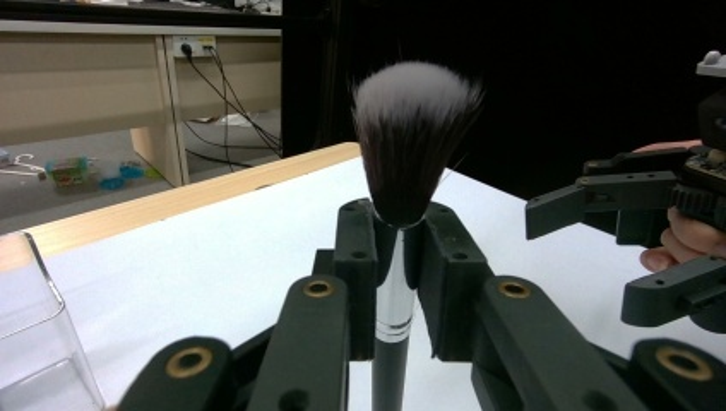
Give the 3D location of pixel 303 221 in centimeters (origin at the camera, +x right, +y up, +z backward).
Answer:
(-6.8, -1.8, -42.9)

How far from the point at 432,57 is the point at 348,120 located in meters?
0.468

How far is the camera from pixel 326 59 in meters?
1.410

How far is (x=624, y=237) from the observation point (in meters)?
0.240

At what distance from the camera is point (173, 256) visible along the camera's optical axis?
351mm

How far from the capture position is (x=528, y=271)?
1.262 feet

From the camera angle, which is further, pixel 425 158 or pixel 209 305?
pixel 209 305

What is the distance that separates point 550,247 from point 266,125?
1.708m

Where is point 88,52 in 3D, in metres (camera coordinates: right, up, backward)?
(-0.982, 0.550, -1.318)

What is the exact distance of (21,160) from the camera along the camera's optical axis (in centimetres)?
189.2

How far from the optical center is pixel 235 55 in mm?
1648

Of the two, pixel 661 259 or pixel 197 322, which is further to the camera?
pixel 197 322

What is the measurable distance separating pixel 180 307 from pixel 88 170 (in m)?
1.956

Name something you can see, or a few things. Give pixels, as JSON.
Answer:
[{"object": "makeup brush", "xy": [403, 154]}]

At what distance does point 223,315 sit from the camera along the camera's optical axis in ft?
0.972

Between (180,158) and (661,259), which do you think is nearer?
(661,259)

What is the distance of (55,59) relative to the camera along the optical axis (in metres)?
1.270

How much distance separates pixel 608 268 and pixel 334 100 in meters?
1.214
